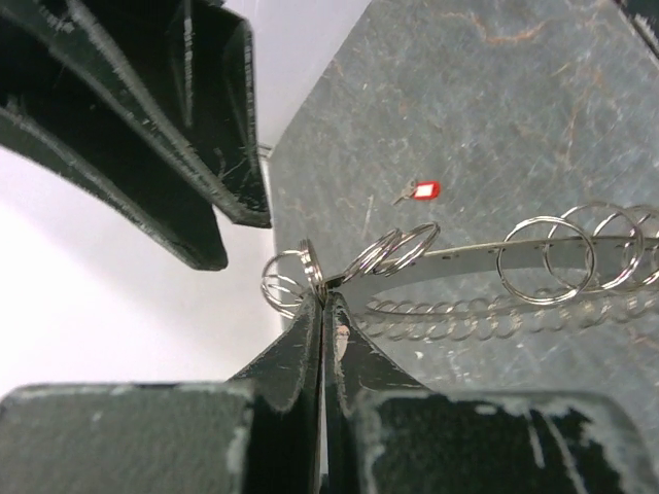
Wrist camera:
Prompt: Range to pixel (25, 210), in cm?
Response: About 76.2 centimeters from the camera.

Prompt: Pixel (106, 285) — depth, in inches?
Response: 30.5 inches or so.

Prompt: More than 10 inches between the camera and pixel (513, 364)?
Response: Yes

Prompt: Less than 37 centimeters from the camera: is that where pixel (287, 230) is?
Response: No

